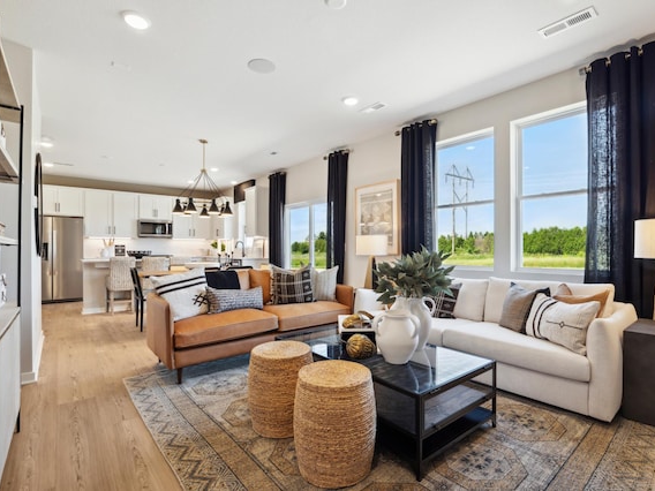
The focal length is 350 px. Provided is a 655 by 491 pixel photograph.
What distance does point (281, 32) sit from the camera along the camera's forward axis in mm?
2586

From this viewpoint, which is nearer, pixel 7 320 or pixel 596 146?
pixel 7 320

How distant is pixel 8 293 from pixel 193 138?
9.96ft

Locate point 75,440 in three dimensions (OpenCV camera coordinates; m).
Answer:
(-1.50, 1.17, 2.14)

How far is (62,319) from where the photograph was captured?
18.8ft

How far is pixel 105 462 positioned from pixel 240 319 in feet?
4.92

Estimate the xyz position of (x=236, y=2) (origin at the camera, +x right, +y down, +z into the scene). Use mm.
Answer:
(-581, -1566, 2282)

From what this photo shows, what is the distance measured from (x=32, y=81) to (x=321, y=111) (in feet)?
8.53

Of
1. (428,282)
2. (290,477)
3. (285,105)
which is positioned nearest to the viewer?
(290,477)

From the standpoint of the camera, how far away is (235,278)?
12.8ft

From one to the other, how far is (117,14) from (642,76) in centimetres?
387

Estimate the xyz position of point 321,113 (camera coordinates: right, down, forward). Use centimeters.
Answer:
(-7, -156, 416)

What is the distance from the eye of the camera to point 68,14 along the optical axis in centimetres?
243

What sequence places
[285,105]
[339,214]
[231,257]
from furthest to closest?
[231,257], [339,214], [285,105]

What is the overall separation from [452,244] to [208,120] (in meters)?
3.35

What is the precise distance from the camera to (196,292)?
3381mm

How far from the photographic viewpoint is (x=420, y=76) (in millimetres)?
3224

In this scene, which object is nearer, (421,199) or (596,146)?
(596,146)

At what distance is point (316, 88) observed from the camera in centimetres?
349

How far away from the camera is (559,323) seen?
96.4 inches

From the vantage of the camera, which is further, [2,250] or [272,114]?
[272,114]

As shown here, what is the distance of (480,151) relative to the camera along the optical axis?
12.8ft

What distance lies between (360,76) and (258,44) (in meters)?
0.98
